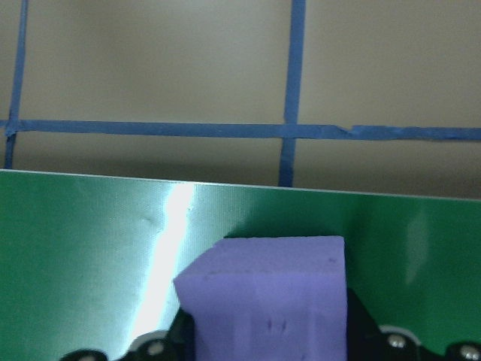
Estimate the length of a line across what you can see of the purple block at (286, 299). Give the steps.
Real size: about 6.1 cm
Edge pixels: (180, 301), (345, 298)
Apparent size = sqrt((345 - 180)^2 + (301 - 298)^2) = 165 px
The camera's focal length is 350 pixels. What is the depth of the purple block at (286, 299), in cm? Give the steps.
Distance from the camera = focal length * real size / apparent size = 350 * 6.1 / 165 = 12.9 cm
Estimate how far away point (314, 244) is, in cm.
15.5
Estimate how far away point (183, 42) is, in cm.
25.5
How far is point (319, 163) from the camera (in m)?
0.231
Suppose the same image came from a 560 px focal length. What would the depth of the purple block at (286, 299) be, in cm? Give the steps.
Distance from the camera = focal length * real size / apparent size = 560 * 6.1 / 165 = 20.7 cm
